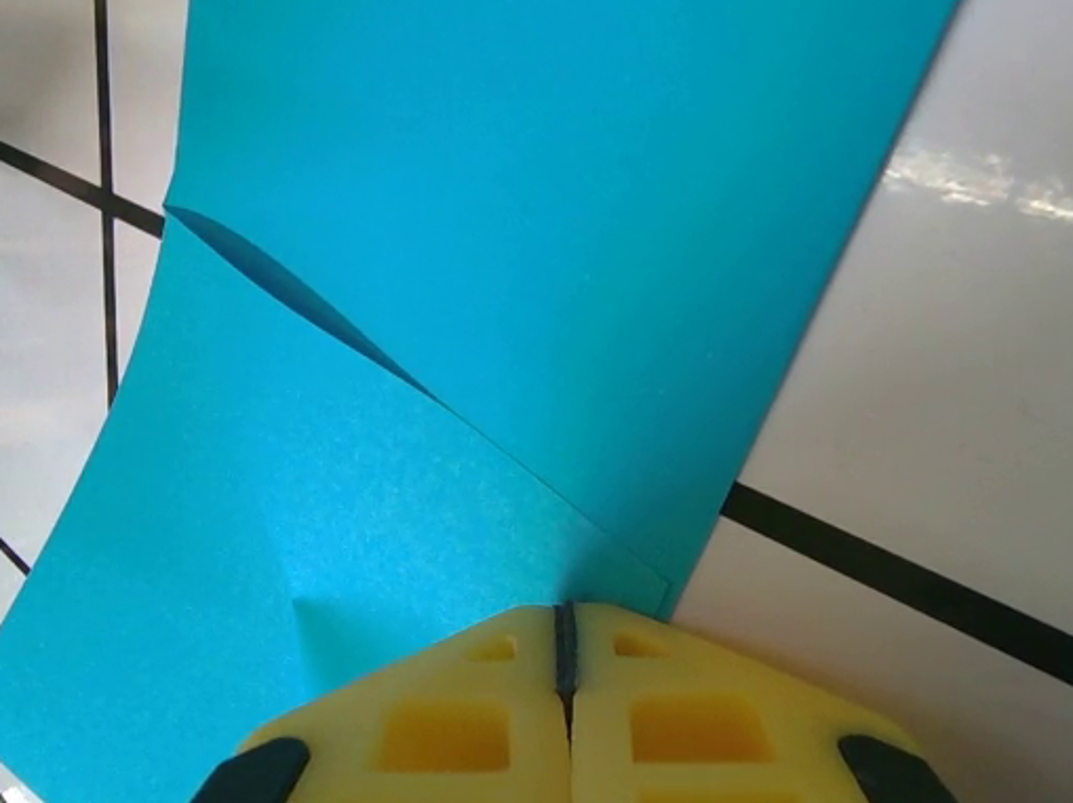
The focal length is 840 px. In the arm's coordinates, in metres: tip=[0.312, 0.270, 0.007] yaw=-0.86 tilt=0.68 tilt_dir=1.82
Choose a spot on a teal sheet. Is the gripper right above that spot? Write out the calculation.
Teal sheet: pixel (576, 146)
Spot straight below the gripper: (580, 644)
Offset right in the image ≈ 0.002 m
Offset up in the image ≈ 0.055 m
Image right, in the arm's axes = (cos(yaw), sin(yaw)) = (cos(-0.86), sin(-0.86)) = (0.652, -0.758)
Image up, in the arm's axes = (-sin(yaw), cos(yaw)) = (0.758, 0.652)
Move = offset right × image right + offset up × image up = 0.002 × (0.652, -0.758) + 0.055 × (0.758, 0.652) = (0.043, 0.034) m
Target = tip + move = (0.312, 0.270) + (0.043, 0.034) = (0.355, 0.304) m
Distance to move = √(0.043² + 0.034²) = 0.055 m
Lined up (within 0.02 m)? 0.055 ≥ 0.02, so no
